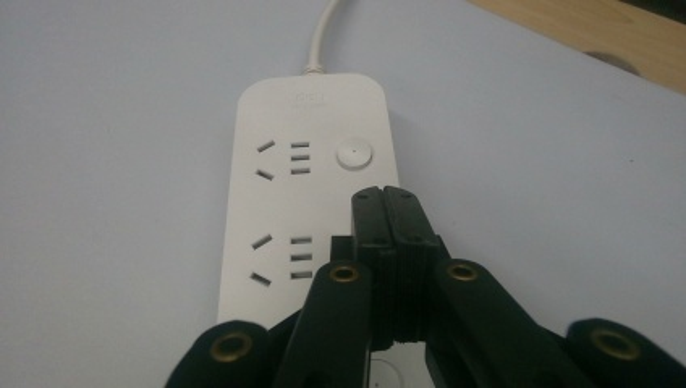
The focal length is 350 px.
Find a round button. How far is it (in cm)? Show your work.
Location: (353, 154)
Endpoints: (343, 142), (367, 166)
Apparent size = sqrt((367 - 343)^2 + (166 - 142)^2) = 34 px
Actual size ≈ 1.5 cm
Distance from the camera = focal length * actual size / apparent size = 350 * 1.5 / 34 = 15.4 cm
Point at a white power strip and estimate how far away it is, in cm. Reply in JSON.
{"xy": [313, 141], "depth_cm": 14.8}
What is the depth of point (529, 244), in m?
0.159
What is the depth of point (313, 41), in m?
0.189
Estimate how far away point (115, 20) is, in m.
0.232
